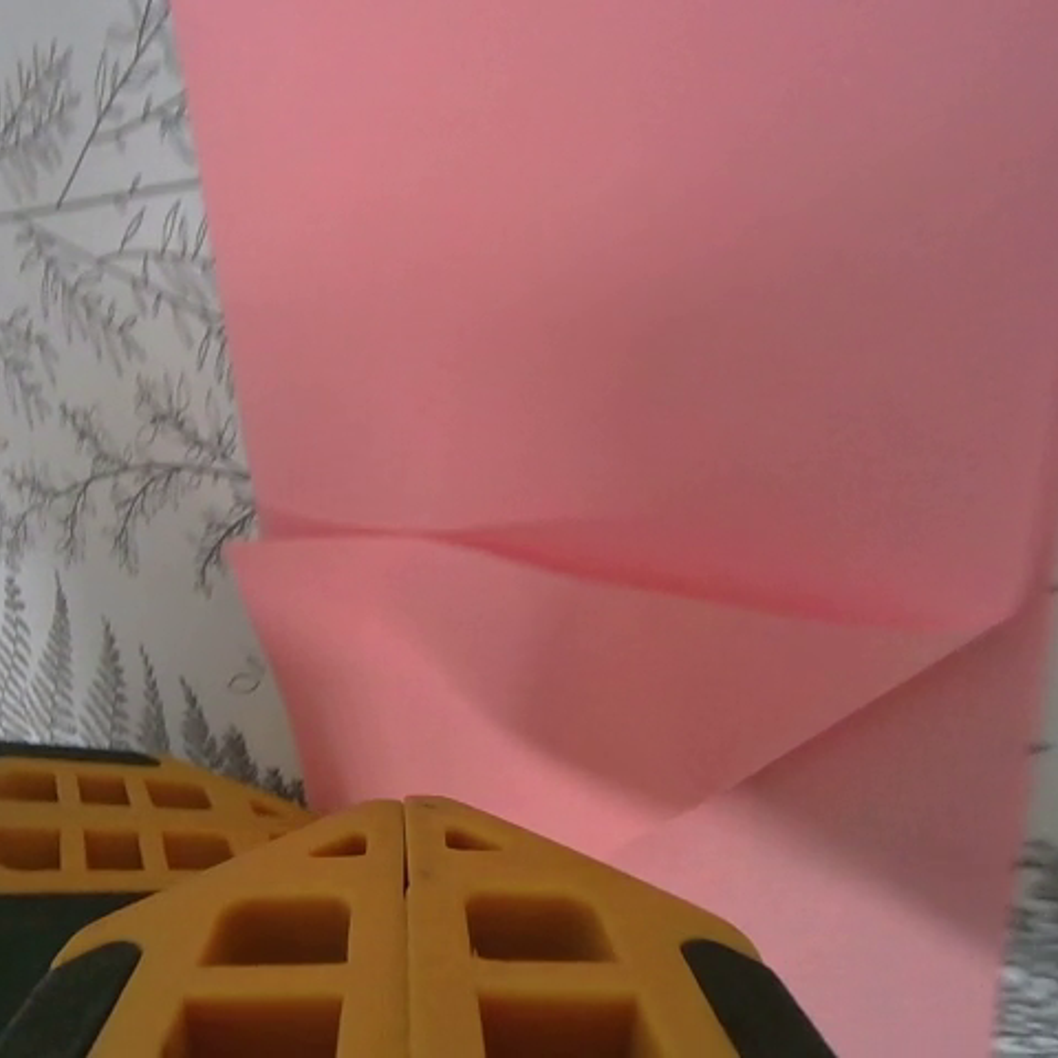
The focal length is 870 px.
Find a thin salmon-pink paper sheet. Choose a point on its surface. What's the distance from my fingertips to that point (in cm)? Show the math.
Where the fingertips would meet: pixel (408, 844), depth ≈ 9.4 cm
Thin salmon-pink paper sheet: pixel (653, 320), depth ≈ 8.9 cm
Forward = object depth - fingertip depth = 8.9 - 9.4 = -0.5 cm
Right of the fingertips ≈ 2.5 cm
Down from the fingertips ≈ -5.5 cm
Total distance = √(forward² + right² + down²) = √((-0.5)² + 2.5² + (-5.5)²) = 6.1 cm
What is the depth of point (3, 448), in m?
0.188
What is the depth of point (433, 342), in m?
0.108
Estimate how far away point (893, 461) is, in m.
0.078
